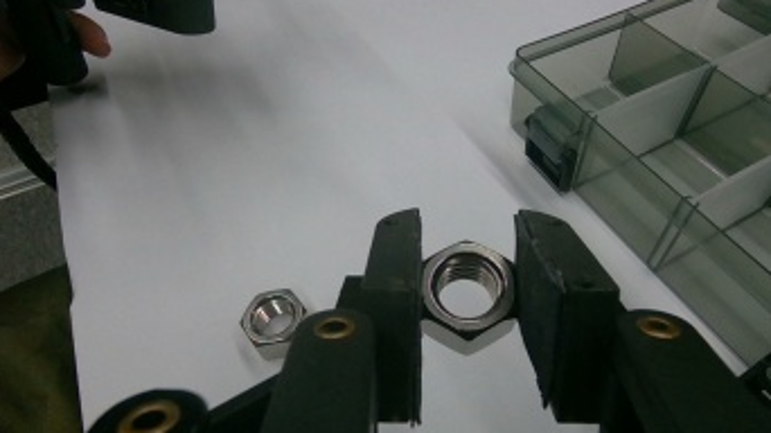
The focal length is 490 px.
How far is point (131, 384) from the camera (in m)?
0.168
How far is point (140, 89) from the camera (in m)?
0.270
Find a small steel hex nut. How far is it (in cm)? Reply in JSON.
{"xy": [273, 316], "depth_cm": 17.4}
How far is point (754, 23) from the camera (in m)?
0.240
